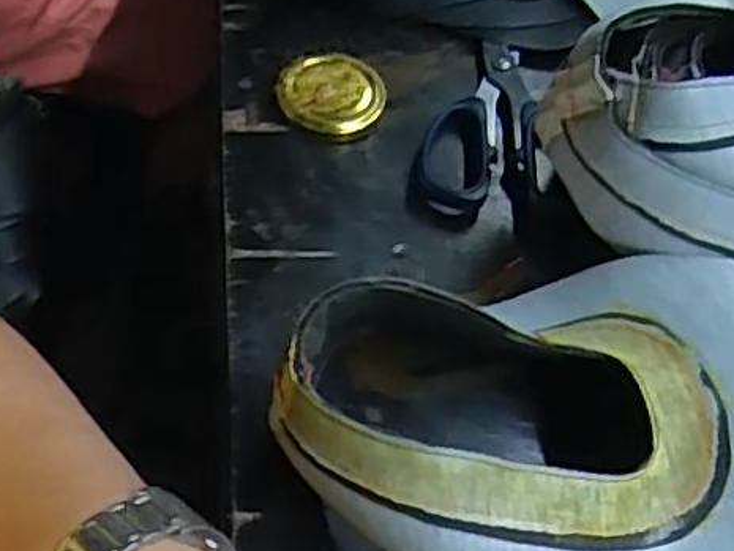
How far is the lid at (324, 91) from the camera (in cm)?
48.6
